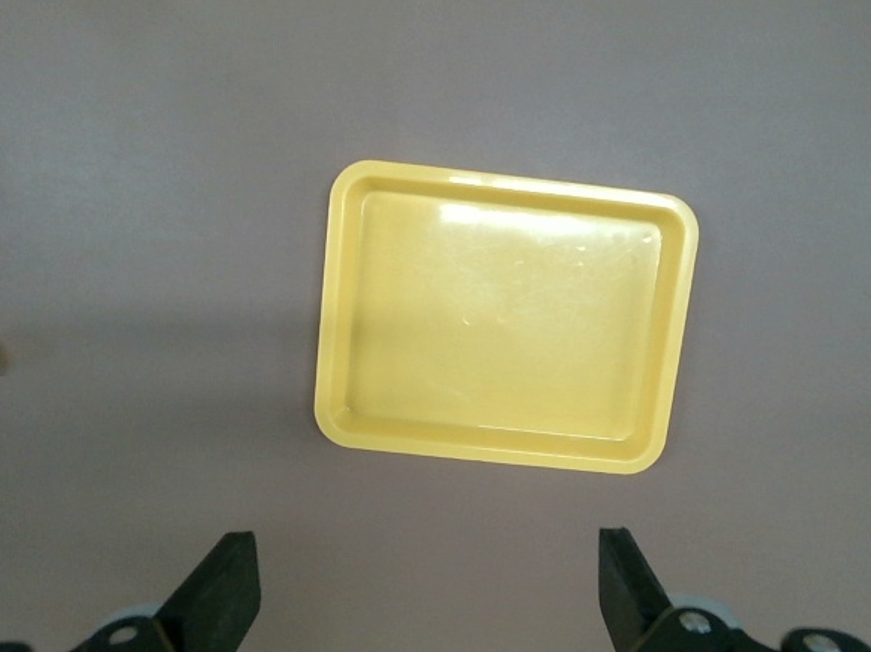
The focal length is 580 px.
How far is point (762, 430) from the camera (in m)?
0.577
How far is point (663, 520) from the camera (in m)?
0.590
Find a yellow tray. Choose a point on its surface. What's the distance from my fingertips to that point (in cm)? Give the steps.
Where the fingertips would meet: at (428, 540), depth ≈ 16.4 cm
Yellow tray: at (501, 323), depth ≈ 56.0 cm
Ahead = object depth - fingertip depth = 56.0 - 16.4 = 39.6 cm
Right of the fingertips ≈ 4.4 cm
Down from the fingertips ≈ -6.6 cm
Distance = √(ahead² + right² + down²) = √(39.6² + 4.4² + (-6.6)²) = 40.4 cm
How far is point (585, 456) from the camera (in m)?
0.560
